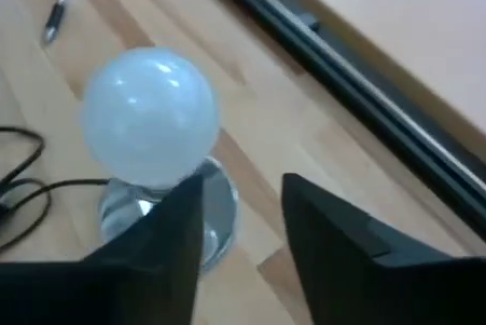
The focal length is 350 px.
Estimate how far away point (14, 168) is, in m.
0.265
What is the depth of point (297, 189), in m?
0.093
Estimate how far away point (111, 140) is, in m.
0.129
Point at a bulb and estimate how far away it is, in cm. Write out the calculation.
Location: (149, 113)
Endpoints: (101, 68), (198, 166)
Apparent size = √((198 − 101)² + (166 − 68)²) = 138 px
True size ≈ 5.4 cm
Depth = focal length × true size / apparent size = 350 × 5.4 / 138 = 13.7 cm
